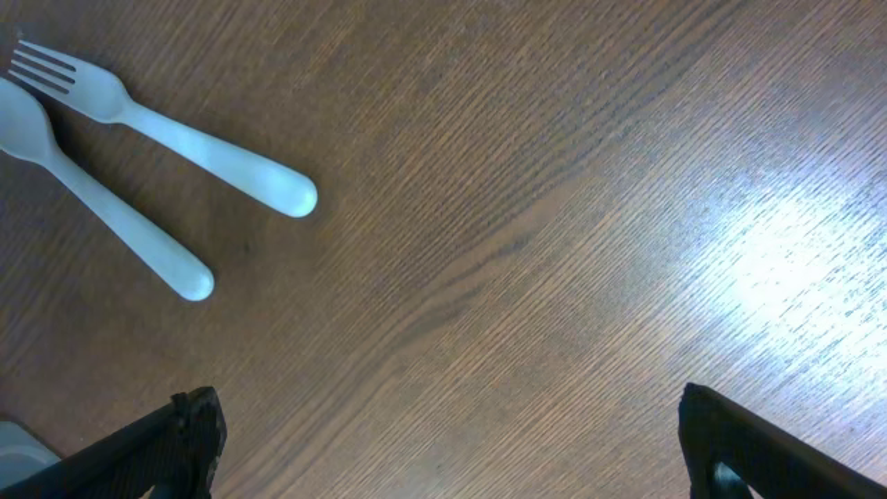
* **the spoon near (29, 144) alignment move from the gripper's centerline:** 21 centimeters left, 2 centimeters up.
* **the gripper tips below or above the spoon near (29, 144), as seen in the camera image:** Below.
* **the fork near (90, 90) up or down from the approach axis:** Up.
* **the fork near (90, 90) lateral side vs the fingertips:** Left.
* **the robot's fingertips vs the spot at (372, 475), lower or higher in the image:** Higher.
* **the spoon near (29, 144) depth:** 23 centimeters.
